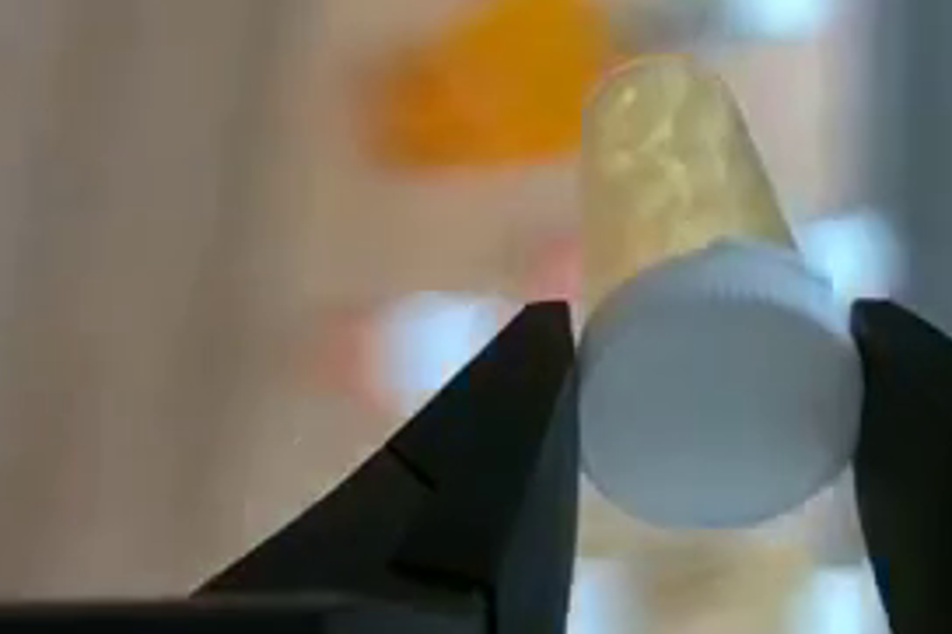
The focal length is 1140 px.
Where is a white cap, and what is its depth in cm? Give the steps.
Location: (719, 366)
Edges: (719, 243), (719, 527)
Size in the image = 527 − 243 = 284 px
True size ≈ 2.5 cm
Depth = focal length × true size ÷ size in the image = 1140 × 2.5 ÷ 284 = 10.0 cm
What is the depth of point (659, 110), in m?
0.141
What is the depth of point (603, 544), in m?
0.333
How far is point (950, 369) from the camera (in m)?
0.088
